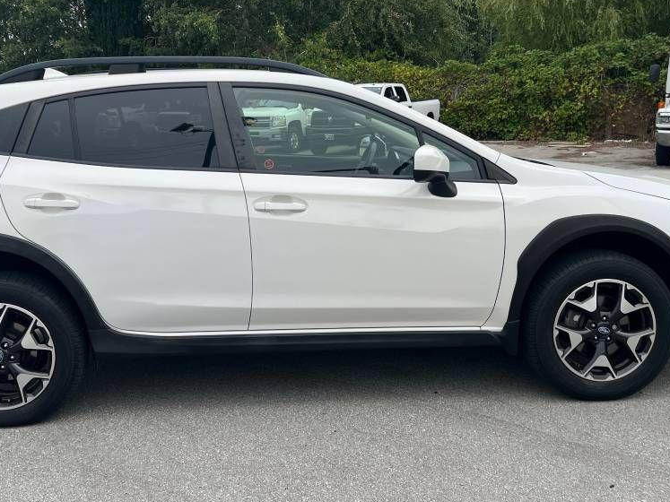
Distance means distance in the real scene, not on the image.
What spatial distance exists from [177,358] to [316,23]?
33.9 meters

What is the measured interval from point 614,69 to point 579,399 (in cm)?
1904

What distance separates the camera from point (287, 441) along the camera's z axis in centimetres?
370

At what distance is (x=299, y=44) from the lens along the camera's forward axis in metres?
35.7

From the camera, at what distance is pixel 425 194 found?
152 inches

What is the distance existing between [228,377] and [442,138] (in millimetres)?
1742

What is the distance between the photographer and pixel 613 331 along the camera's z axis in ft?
13.1

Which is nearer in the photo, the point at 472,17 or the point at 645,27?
the point at 645,27

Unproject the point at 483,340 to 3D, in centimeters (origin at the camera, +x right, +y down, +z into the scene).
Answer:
(72, 43, 402)

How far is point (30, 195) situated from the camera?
145 inches

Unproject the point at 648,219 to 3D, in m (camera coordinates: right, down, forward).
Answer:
(1.50, -0.15, 3.97)

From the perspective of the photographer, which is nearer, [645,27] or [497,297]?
[497,297]

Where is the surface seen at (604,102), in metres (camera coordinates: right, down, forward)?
(7.08, -3.91, 21.63)

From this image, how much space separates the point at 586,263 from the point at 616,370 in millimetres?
572

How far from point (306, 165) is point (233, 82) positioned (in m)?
0.55

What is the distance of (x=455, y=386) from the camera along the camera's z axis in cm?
435

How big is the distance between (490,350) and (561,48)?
67.5 feet

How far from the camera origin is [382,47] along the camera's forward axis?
35.5 m

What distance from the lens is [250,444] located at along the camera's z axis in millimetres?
3675

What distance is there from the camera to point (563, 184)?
13.1 ft

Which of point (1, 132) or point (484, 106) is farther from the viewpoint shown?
point (484, 106)

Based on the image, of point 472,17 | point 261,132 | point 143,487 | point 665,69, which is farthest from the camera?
point 472,17

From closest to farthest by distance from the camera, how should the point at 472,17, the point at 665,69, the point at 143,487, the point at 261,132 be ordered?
the point at 143,487
the point at 261,132
the point at 665,69
the point at 472,17
